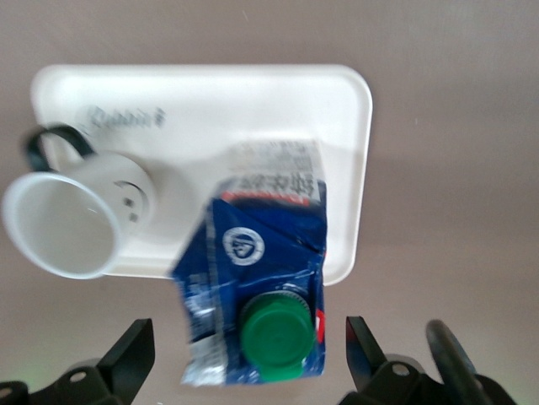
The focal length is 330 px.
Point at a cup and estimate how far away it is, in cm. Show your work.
Location: (70, 219)
Edges: (40, 267), (103, 153)
Size in pixels = sqrt((103 - 40)^2 + (267 - 153)^2) = 130 px
Physical size ≈ 11.4 cm
Distance from the camera = focal length * physical size / size in pixels = 330 * 11.4 / 130 = 28.9 cm
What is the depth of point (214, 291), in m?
0.145
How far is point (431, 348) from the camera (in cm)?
10.8
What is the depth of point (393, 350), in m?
0.404
